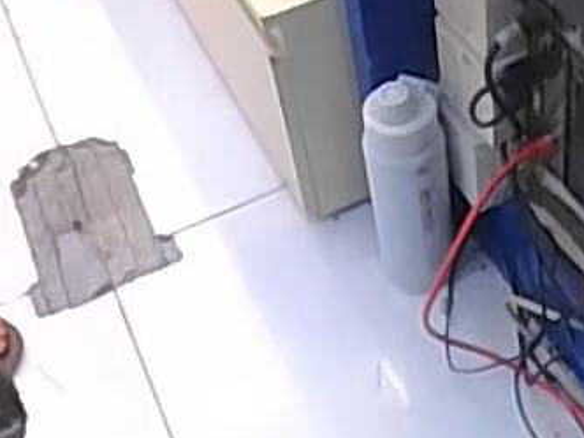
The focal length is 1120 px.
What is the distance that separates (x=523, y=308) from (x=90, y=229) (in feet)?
1.696

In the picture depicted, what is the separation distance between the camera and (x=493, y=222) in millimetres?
1191

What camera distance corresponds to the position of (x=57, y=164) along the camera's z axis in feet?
4.786

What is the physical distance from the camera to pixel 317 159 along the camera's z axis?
1265mm

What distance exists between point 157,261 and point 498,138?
470mm

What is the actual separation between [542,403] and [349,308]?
0.342 metres

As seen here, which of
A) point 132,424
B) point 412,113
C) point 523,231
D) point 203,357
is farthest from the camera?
point 203,357

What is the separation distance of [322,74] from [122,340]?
0.375 meters

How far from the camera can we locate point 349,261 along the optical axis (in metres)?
1.343

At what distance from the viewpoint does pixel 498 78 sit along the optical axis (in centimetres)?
93.9

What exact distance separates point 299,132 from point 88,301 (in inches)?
12.03

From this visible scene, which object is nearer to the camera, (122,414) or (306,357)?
(122,414)

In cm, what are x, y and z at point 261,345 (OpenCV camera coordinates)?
(-3.8, 15.8, 142.1)

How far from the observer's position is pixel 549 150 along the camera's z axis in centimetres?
99.6

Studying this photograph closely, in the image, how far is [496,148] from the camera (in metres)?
1.038

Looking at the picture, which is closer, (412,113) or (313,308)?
(412,113)

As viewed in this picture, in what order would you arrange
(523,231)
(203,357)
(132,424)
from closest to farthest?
1. (523,231)
2. (132,424)
3. (203,357)

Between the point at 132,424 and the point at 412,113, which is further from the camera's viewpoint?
the point at 132,424

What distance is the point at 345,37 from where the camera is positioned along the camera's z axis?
45.30 inches

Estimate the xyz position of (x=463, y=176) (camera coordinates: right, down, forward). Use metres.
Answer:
(0.169, -0.042, 1.103)

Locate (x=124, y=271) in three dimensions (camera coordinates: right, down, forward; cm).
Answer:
(-18.9, 5.9, 130.3)

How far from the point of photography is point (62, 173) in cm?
145.7

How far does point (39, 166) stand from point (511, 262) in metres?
0.618
